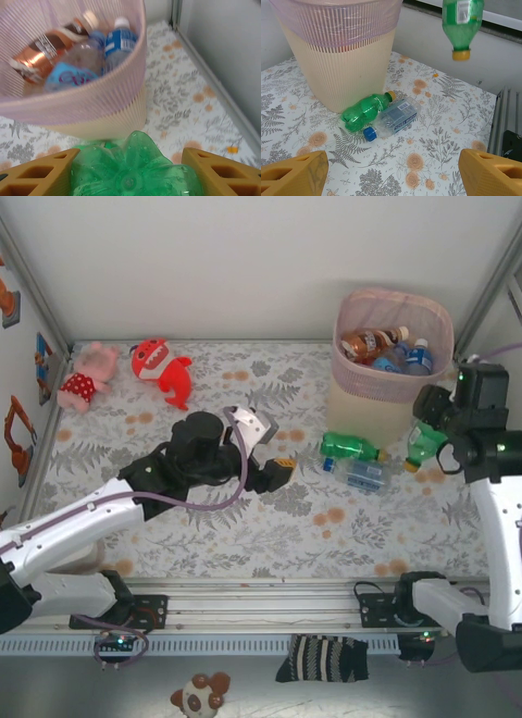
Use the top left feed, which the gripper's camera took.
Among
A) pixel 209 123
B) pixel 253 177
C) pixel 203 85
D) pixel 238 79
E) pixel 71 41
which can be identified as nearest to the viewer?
pixel 253 177

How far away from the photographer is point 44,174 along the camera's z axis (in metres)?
0.072

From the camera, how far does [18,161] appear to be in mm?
446

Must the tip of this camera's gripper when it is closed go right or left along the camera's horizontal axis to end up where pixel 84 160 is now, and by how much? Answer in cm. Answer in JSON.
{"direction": "left", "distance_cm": 2.2}

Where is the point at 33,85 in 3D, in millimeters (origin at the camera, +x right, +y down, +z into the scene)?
(-174, -22, 285)

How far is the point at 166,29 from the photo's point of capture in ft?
1.873

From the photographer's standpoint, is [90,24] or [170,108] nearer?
[90,24]

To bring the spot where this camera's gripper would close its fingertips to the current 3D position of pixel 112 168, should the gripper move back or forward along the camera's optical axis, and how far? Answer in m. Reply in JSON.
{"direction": "back", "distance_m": 0.024}

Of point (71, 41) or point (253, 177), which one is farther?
point (71, 41)

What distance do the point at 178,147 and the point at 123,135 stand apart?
5.49 inches

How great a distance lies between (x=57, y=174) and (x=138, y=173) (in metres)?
0.033

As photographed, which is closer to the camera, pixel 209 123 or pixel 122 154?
pixel 122 154

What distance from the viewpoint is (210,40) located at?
583mm

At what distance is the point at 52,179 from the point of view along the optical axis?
0.200 ft

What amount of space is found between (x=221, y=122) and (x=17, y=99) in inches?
16.65

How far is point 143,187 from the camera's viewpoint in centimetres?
6.2

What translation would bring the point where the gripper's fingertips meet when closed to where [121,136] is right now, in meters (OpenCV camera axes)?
(-0.022, 0.060, 0.298)

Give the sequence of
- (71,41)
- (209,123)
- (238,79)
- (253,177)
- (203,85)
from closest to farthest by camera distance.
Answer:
(253,177) → (71,41) → (209,123) → (203,85) → (238,79)

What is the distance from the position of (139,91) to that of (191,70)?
1.041ft

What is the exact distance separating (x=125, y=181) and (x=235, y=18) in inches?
21.49

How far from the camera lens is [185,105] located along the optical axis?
43.7 cm

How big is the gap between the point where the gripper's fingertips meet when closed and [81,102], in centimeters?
10.1

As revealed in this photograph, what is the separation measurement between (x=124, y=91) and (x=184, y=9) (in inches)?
21.52

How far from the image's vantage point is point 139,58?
0.171 m

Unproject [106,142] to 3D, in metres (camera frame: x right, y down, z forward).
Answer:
(-0.061, 0.110, 0.394)

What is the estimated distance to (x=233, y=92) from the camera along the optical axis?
0.564 meters

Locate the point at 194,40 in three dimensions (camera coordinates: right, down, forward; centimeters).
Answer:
(26.9, -23.9, 67.0)
